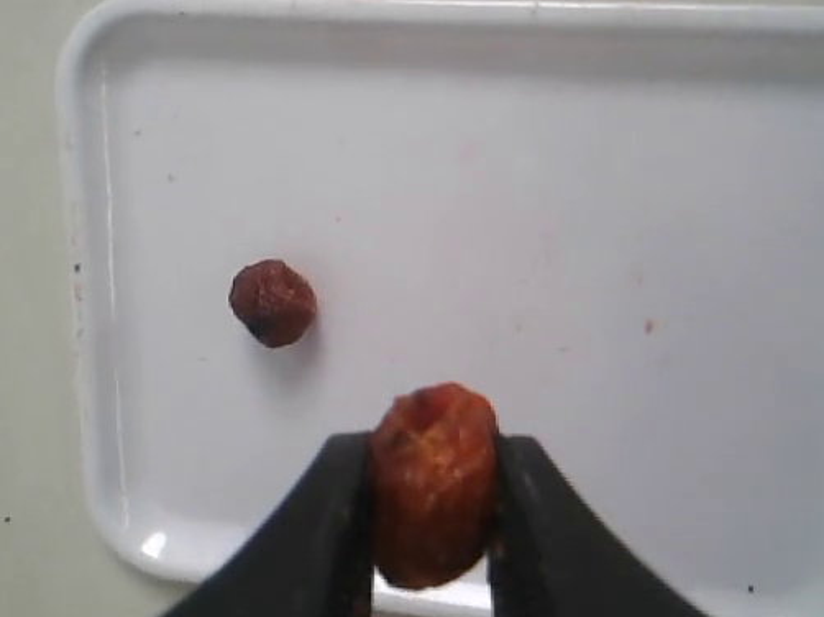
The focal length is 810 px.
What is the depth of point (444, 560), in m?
0.106
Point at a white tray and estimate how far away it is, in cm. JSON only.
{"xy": [660, 225], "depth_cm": 23.3}
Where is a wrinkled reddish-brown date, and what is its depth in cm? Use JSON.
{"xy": [435, 438], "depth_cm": 10.8}
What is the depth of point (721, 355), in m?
0.238
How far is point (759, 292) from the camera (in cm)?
23.2
